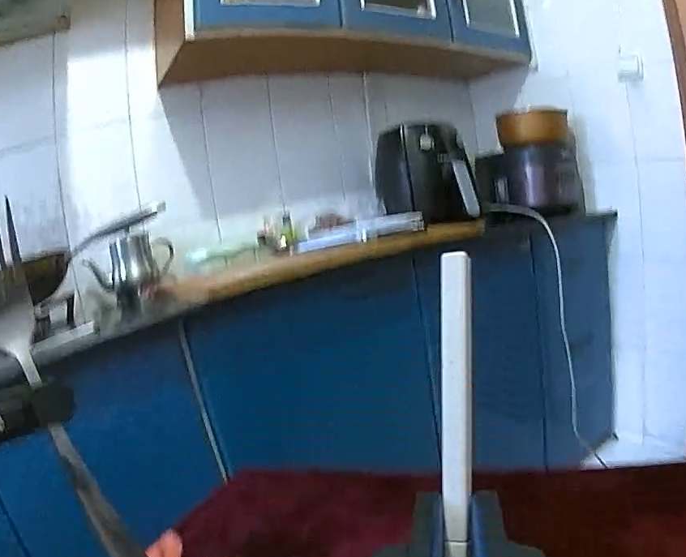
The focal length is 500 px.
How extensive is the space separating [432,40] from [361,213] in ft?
1.76

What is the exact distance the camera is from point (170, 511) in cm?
72.9

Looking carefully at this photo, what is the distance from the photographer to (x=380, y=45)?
123.9 cm

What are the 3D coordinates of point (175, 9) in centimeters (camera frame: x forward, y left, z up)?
(99.0, 41.3, 63.2)

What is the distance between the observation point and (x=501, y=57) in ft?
4.65

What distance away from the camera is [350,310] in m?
0.91

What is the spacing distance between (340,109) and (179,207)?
1.853 feet

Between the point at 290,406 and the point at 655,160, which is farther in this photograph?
the point at 655,160

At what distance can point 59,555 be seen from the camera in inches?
24.37

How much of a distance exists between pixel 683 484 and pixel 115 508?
0.79 m

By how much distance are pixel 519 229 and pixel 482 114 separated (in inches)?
30.85

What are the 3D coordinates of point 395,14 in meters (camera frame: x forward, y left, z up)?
(1.181, -0.097, 0.704)

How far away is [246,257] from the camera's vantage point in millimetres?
1190

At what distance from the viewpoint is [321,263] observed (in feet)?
2.71

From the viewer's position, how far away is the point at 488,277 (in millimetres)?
1101

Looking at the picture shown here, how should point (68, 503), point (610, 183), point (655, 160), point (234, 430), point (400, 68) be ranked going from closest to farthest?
point (68, 503) < point (234, 430) < point (655, 160) < point (610, 183) < point (400, 68)

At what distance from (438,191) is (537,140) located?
0.37 metres

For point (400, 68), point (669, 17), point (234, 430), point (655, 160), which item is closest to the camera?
point (234, 430)

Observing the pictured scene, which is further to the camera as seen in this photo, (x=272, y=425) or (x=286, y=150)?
(x=286, y=150)

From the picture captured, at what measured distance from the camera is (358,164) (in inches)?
59.34

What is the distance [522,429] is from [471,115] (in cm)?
115.3

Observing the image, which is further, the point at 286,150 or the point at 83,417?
the point at 286,150

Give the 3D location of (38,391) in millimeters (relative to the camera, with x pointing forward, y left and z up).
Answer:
(176, 129, -38)
